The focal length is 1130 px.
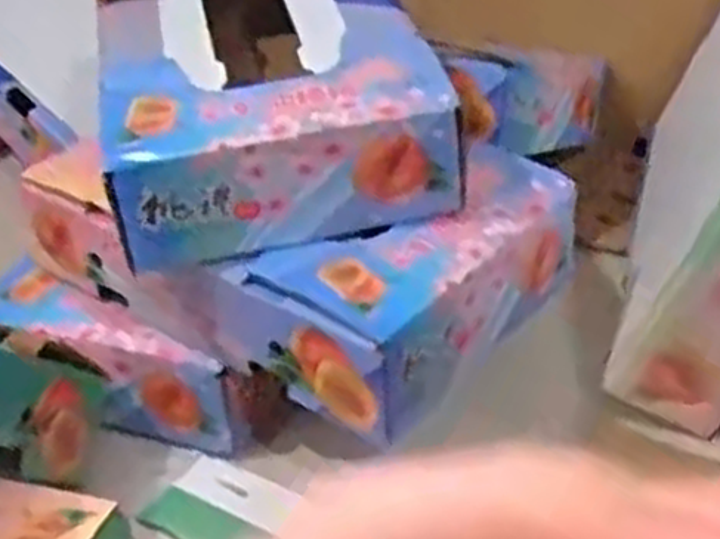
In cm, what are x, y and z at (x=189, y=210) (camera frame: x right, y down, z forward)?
(-12.0, -4.2, 79.3)

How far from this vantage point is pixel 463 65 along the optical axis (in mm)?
968

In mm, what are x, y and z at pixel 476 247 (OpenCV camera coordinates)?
(84, -16, 812)

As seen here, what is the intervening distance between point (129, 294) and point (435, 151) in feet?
0.975

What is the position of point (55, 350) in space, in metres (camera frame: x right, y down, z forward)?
(-0.228, 0.061, 0.844)

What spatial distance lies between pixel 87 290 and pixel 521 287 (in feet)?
1.233

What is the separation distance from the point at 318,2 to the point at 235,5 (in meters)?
0.117

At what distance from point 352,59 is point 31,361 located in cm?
32.7

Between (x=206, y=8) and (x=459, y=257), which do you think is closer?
(x=459, y=257)

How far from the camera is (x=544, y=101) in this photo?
109.4cm

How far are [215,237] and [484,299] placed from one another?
0.201m

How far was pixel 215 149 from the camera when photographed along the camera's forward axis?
2.562 feet

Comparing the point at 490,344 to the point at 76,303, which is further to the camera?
the point at 76,303

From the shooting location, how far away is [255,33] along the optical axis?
1037 millimetres

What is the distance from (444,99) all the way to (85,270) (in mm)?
360

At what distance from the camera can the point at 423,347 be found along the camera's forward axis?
31.50 inches

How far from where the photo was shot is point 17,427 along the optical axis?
32.40 inches

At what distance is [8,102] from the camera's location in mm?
1244

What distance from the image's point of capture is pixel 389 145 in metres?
0.788

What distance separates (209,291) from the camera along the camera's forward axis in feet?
2.991

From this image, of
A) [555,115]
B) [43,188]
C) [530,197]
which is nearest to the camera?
[530,197]

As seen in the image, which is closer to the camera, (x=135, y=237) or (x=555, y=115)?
(x=135, y=237)

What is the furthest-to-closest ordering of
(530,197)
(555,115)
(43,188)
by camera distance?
(555,115) → (43,188) → (530,197)
